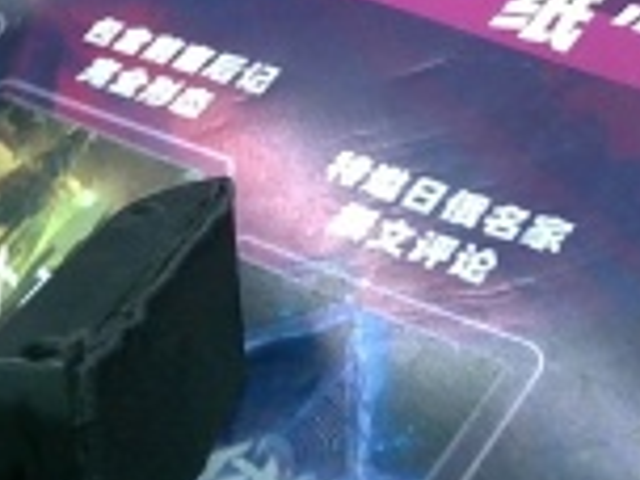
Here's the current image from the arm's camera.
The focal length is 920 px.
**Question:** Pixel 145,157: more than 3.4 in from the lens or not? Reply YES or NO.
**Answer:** YES

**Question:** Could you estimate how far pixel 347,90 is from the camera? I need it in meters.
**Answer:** 0.123 m

